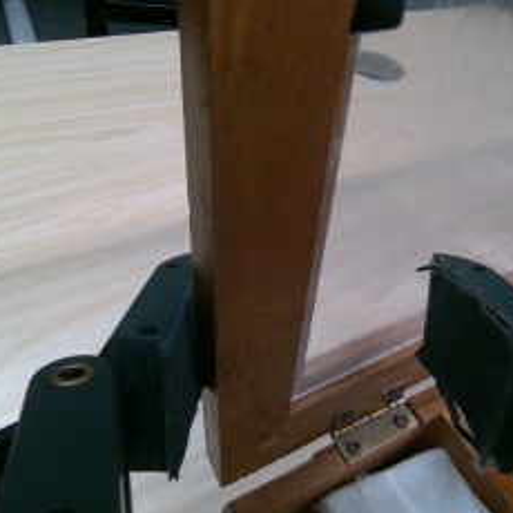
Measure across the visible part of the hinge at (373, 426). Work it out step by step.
Actual size ~ 1.1 cm
Opposite edges: (363, 406), (384, 445)
Size in the image = sqrt((384 - 363)**2 + (445 - 406)**2) = 44 px
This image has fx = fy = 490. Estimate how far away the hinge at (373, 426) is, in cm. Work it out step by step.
Distance = focal length * actual size / size in the image = 490 * 1.1 / 44 = 12.2 cm
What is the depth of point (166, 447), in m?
0.072
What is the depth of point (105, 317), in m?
0.192
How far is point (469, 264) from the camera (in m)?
0.094
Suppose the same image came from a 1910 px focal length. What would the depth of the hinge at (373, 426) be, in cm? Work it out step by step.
Distance = focal length * actual size / size in the image = 1910 * 1.1 / 44 = 47.8 cm
